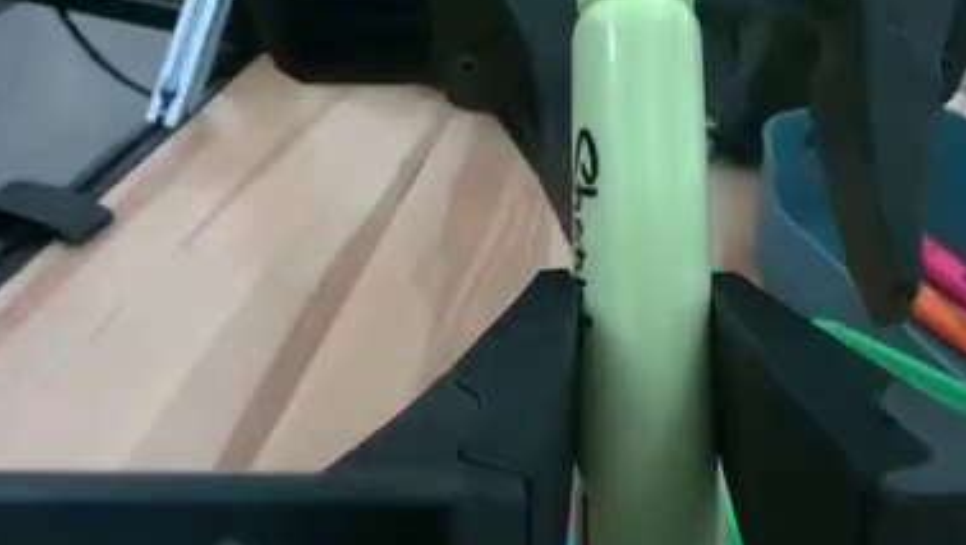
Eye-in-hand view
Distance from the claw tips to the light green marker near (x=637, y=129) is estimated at 24 millimeters.
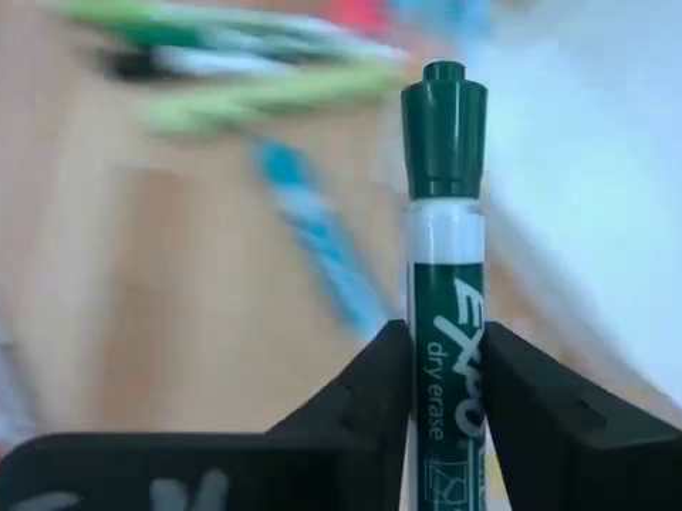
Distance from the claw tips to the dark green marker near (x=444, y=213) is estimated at 33 millimeters.
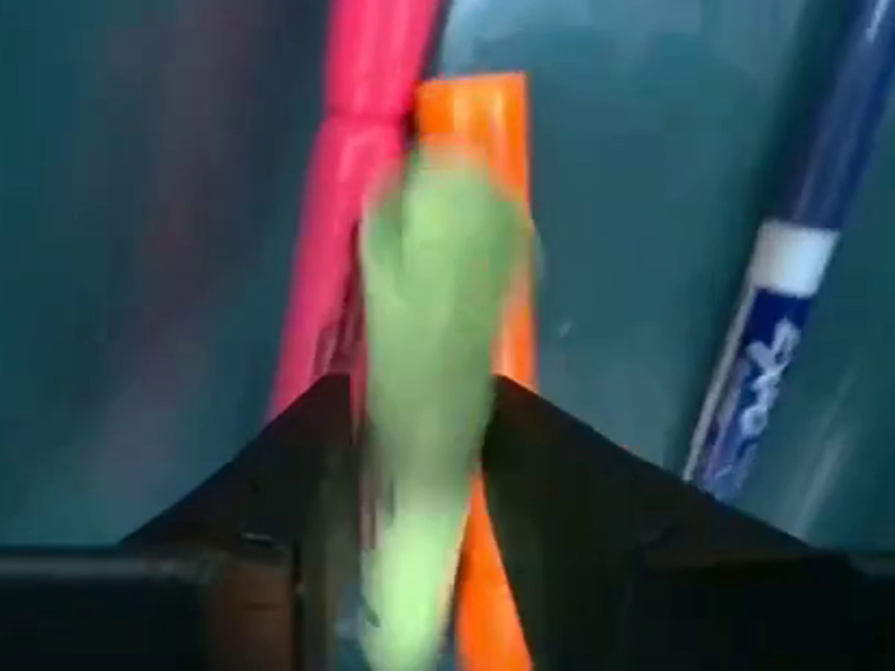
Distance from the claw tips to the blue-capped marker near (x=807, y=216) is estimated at 73 millimeters.
